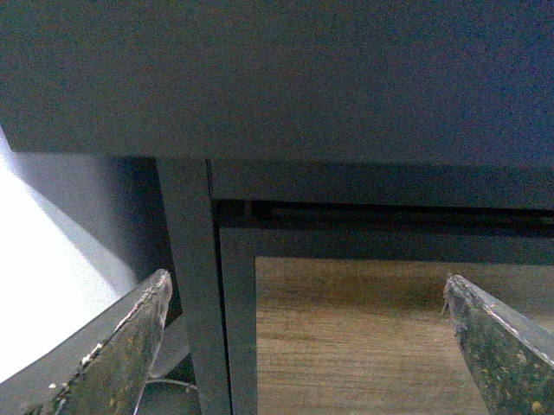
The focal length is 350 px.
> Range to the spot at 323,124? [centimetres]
16.4 centimetres, roughly.
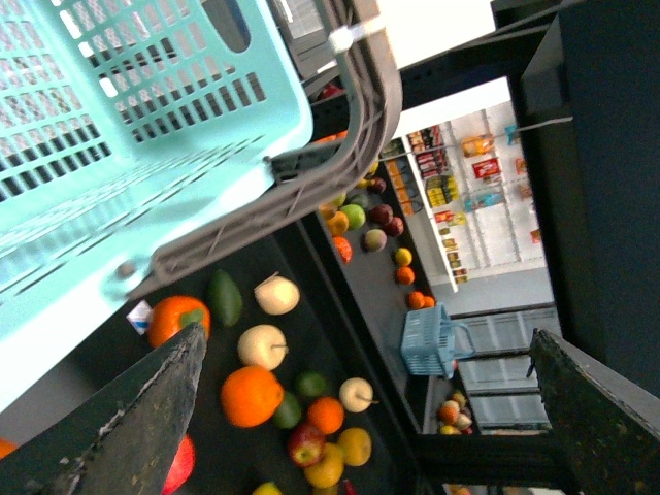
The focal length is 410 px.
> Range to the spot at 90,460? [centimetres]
6.2 centimetres, roughly.
